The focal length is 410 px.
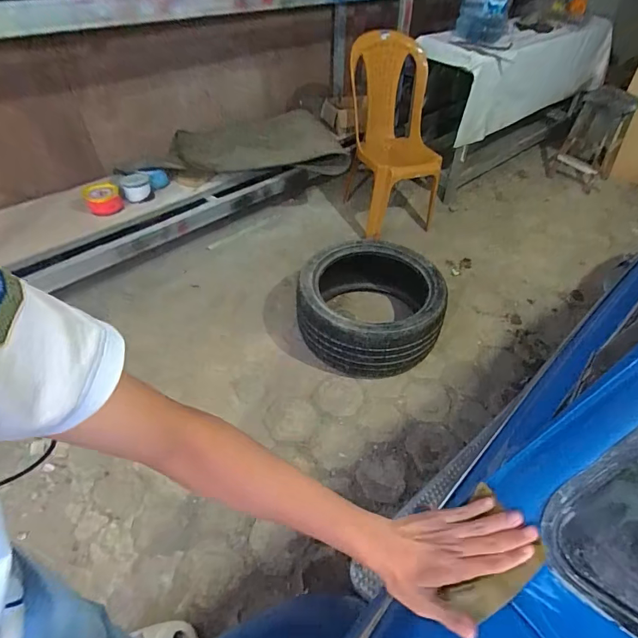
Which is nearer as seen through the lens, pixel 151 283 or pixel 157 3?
pixel 157 3

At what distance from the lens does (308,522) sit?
41.9 centimetres

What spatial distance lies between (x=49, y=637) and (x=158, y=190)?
1785 mm

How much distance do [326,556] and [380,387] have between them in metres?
0.640

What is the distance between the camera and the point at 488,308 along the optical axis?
193.5 cm

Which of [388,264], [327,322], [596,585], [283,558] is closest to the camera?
[596,585]

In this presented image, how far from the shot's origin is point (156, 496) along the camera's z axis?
133.6cm

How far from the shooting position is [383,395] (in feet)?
5.184

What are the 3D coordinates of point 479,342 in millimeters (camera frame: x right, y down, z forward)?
(732, 114, 1784)

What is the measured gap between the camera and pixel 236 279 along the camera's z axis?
218.6 centimetres

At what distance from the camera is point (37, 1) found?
1.485 m

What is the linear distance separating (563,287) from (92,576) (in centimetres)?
235.4

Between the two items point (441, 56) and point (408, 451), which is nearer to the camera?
point (408, 451)

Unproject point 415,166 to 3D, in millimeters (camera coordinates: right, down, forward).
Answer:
(499, -751, 2069)

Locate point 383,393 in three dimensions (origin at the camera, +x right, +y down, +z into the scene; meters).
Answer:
(0.262, 0.298, 1.589)

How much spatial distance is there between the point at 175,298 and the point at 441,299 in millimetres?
1309

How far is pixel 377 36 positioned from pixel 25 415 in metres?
2.400

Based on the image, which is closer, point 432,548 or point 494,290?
point 432,548

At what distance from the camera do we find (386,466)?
1.370 meters

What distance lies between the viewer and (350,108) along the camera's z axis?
2.399m

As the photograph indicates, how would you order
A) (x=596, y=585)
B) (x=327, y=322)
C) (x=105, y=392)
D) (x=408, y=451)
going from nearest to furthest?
(x=105, y=392) < (x=596, y=585) < (x=408, y=451) < (x=327, y=322)

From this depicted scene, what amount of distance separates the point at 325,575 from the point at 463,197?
2.225m

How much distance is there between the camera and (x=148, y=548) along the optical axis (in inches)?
48.81
